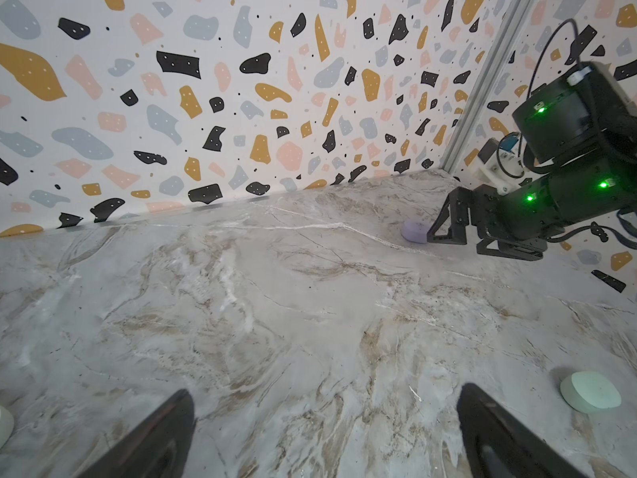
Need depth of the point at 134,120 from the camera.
Estimated at 398 millimetres.

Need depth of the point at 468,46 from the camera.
Estimated at 598 millimetres.

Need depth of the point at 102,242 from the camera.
Estimated at 395 millimetres.

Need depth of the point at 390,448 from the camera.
Estimated at 255 millimetres.

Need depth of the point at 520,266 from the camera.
Estimated at 492 millimetres.

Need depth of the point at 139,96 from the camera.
Estimated at 385 millimetres.

